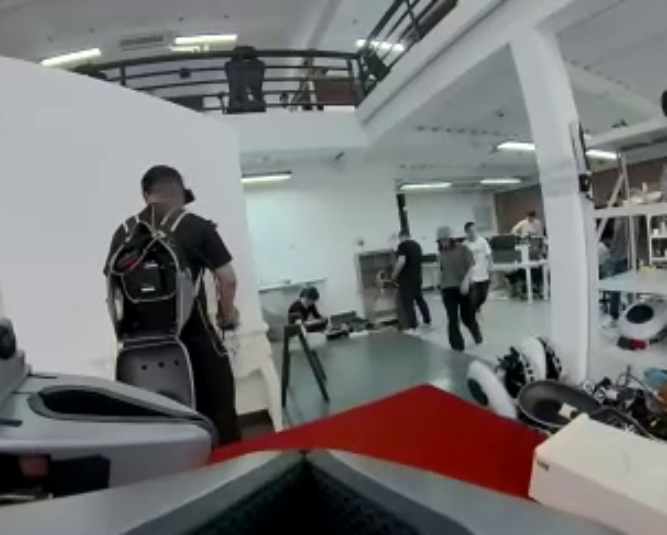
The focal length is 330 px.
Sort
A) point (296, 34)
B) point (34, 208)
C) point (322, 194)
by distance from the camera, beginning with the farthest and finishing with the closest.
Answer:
point (296, 34) > point (322, 194) > point (34, 208)

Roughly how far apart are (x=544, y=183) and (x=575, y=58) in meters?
1.815

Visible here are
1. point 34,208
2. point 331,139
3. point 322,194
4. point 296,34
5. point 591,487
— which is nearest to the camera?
point 591,487

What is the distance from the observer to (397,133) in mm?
3784

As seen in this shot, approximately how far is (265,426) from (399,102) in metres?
3.209

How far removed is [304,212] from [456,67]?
9.782 feet

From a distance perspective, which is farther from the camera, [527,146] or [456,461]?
[527,146]

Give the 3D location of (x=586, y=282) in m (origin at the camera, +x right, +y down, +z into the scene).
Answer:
(1.566, 0.071, 1.797)

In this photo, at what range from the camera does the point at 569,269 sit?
1.858 meters

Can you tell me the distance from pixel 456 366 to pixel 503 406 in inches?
44.07

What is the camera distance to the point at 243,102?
149.85 inches

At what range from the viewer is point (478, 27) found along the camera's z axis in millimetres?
2096

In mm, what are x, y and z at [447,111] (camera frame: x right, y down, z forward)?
(1347, -1845, 3676)

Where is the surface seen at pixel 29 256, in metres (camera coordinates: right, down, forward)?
(-1.894, -0.105, 1.630)

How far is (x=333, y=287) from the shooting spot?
4962 mm

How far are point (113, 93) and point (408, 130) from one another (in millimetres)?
3429

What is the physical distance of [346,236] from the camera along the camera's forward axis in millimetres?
5058

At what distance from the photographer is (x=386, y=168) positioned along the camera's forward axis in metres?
5.294

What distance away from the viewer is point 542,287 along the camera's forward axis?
583.6cm

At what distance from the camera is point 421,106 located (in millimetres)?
3008

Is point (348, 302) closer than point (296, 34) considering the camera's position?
Yes

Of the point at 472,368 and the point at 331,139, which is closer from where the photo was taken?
the point at 472,368

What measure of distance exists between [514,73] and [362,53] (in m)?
2.081
